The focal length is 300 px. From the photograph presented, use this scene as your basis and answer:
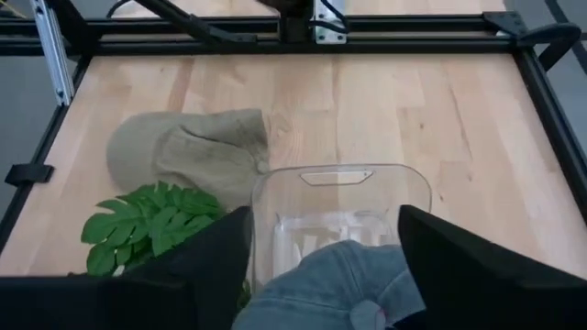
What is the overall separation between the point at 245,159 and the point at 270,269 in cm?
14.7

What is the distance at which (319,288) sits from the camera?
16.3 centimetres

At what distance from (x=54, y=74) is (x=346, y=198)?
48.6cm

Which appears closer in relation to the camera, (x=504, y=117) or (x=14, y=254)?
(x=14, y=254)

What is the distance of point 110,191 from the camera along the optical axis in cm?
39.9

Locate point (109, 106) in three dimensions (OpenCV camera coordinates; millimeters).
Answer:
(-295, -96, 466)

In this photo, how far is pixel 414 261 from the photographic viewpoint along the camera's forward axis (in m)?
0.093

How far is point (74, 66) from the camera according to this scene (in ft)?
1.610

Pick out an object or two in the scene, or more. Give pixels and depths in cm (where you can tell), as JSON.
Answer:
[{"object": "clear bin", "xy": [339, 171]}, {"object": "blue-grey hat", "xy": [335, 284], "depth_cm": 16.1}]

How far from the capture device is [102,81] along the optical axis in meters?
0.492

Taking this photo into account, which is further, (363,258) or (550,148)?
(550,148)

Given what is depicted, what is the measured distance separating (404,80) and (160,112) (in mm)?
381

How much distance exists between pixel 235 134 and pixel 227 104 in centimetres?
9.3

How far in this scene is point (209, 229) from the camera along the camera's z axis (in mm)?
83

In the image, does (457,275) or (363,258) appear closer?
(457,275)

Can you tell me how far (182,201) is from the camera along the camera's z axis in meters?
0.265

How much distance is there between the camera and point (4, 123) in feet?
1.501

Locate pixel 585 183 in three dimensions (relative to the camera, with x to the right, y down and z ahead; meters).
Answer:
(0.361, 0.021, 0.363)
